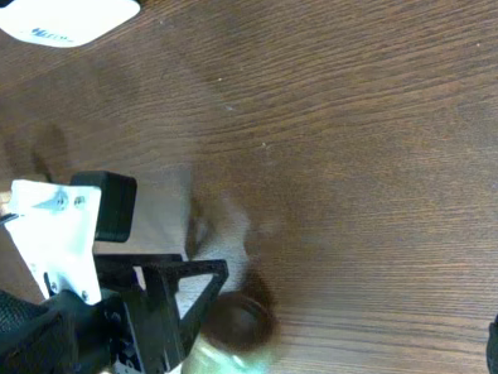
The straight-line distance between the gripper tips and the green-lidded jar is 23.4 centimetres.
